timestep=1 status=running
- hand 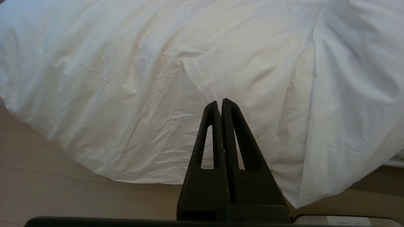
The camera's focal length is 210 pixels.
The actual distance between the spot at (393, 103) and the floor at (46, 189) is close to 1.165 m.
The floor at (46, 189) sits 0.869 m from the camera.
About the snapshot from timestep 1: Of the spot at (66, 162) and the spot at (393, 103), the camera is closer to the spot at (393, 103).
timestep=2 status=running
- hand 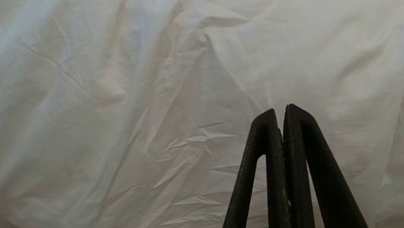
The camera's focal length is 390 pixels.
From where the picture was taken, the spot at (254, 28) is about 0.432 m away.
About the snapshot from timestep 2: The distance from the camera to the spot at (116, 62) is 0.498 m.
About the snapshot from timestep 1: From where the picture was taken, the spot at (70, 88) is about 0.502 m away.
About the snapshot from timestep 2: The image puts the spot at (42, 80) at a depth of 0.528 m.
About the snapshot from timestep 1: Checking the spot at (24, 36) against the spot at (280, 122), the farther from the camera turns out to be the spot at (24, 36).
